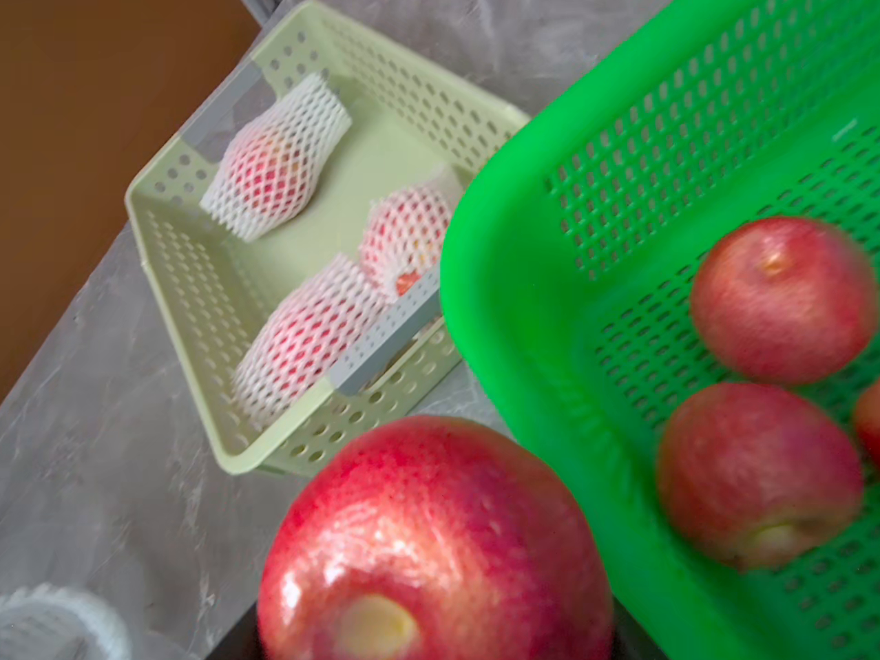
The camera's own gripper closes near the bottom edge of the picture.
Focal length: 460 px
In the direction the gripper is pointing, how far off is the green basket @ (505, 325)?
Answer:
10.7 cm
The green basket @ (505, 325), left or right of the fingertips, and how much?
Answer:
2.6 cm to the right
